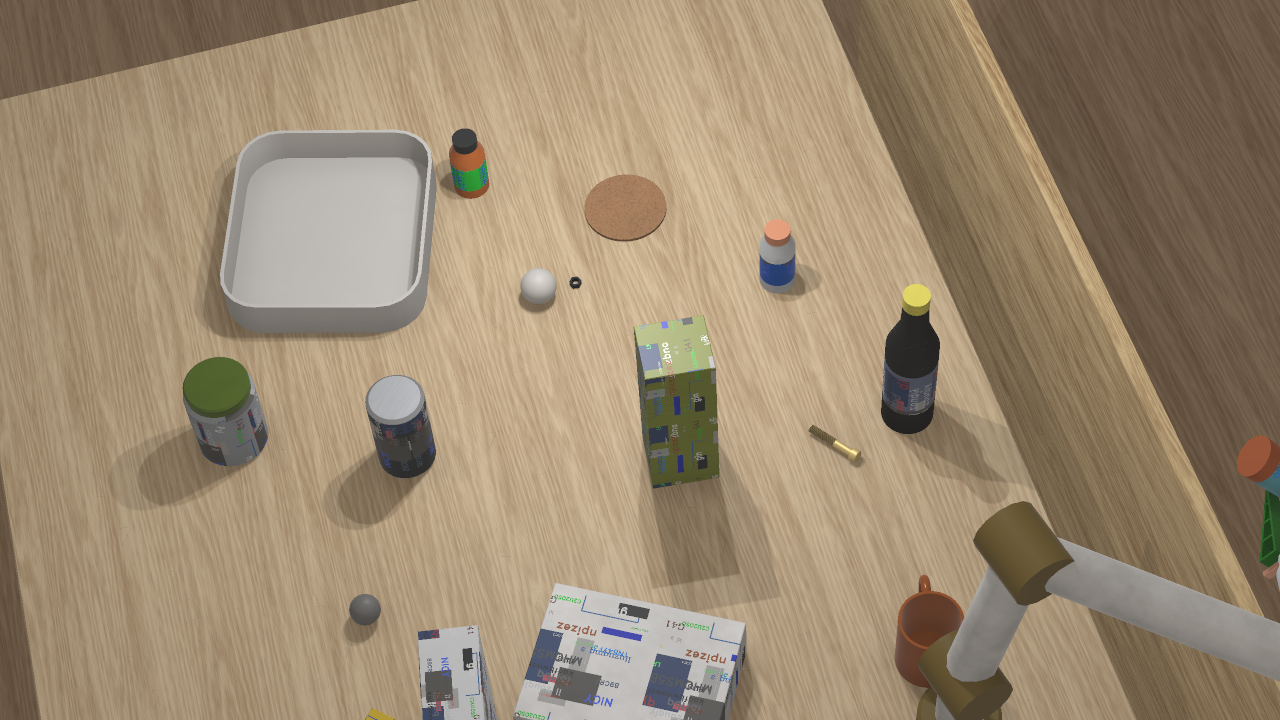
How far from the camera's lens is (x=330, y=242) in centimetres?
303.1

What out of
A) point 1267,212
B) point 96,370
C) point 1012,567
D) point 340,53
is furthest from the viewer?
point 1267,212

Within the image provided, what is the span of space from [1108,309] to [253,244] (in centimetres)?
102.8

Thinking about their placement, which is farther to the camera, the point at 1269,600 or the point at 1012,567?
the point at 1269,600

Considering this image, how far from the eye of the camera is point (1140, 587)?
2.36 meters

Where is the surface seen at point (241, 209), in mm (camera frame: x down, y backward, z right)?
(-184, -3050, -488)

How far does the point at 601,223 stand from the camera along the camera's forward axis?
3.03 m

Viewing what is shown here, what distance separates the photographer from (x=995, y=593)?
2.40 metres

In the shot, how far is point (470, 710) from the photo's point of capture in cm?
241.7

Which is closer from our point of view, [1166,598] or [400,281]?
[1166,598]

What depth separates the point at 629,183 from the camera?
3060mm

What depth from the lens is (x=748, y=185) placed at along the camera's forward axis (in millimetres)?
3055

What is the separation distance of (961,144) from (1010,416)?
1.225 ft

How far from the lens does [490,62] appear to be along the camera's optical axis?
10.450ft

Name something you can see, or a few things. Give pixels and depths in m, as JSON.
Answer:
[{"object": "box", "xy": [678, 401], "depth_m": 2.678}, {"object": "jar", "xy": [224, 411], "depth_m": 2.768}]

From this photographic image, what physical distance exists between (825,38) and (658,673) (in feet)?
3.14

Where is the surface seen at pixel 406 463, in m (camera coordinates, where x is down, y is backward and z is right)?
(0.117, -2.809, -0.263)

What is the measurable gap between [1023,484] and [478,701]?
2.380 ft
